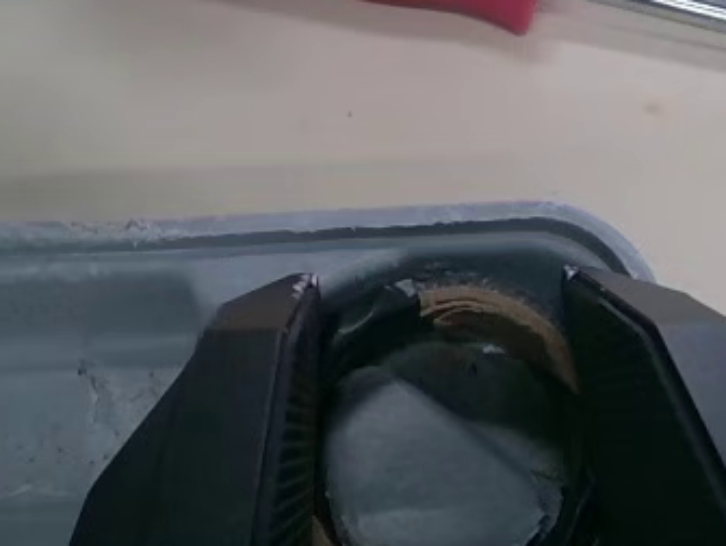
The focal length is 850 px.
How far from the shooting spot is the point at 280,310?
84 mm

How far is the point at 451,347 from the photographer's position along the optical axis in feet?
0.364

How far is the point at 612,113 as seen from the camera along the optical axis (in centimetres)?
15.5

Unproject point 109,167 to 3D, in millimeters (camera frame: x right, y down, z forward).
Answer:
(-44, -19, 148)

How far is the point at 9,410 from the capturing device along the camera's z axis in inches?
4.69

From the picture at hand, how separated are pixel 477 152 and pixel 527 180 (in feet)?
0.034

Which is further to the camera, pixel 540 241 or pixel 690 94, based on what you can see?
pixel 690 94

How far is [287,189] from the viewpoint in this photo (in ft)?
0.479

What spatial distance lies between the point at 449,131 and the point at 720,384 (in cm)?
9.2

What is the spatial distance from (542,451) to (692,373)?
0.039 m

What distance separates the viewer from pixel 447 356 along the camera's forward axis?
0.363ft

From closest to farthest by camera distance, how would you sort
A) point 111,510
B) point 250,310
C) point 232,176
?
point 111,510
point 250,310
point 232,176

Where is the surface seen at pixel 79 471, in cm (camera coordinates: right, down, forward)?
(-3.8, 2.6, 11.5)

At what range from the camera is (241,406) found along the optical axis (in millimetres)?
71

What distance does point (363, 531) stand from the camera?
10.2cm

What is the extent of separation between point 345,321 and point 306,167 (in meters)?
0.049

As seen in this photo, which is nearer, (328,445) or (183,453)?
(183,453)

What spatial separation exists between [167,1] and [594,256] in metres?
0.107

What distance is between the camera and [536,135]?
152 millimetres

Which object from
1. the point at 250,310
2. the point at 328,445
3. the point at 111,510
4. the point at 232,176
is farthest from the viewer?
the point at 232,176

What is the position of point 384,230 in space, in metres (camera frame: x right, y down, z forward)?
(0.003, -0.006, 0.111)

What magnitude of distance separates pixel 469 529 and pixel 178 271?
4.9cm

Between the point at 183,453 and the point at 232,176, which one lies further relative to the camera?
the point at 232,176
